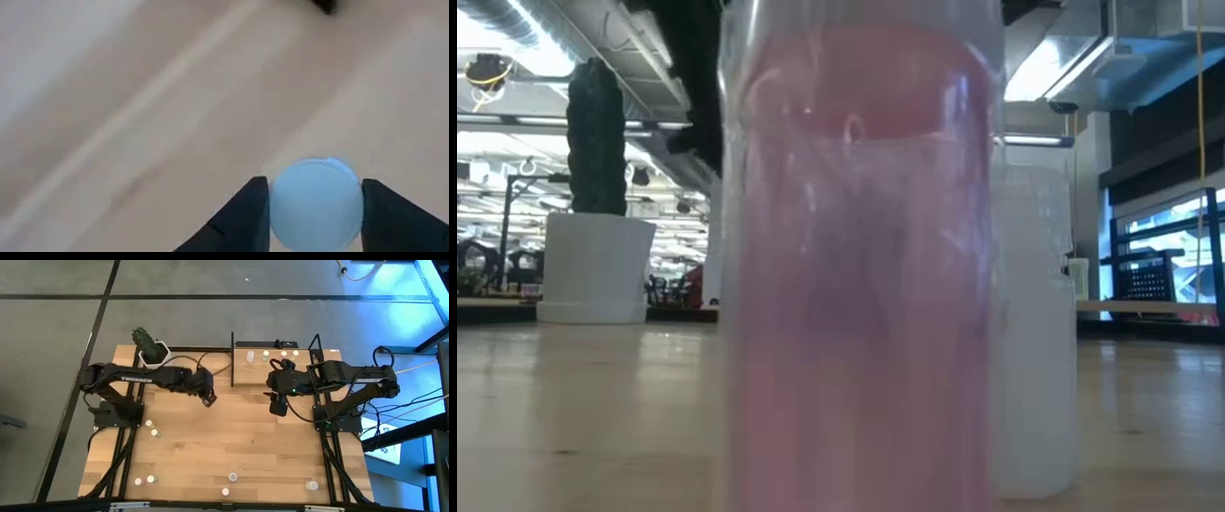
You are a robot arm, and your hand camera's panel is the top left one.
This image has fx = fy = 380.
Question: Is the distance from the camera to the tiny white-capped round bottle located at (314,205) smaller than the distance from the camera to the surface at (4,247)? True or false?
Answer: True

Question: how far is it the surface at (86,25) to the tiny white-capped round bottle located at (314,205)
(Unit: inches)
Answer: 9.3 in

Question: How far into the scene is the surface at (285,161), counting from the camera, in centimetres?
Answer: 24.4 cm

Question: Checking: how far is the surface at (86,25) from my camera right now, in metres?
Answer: 0.281 m

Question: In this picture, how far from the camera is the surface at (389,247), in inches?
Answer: 3.1 in

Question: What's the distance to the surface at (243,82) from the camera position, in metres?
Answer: 0.258 m

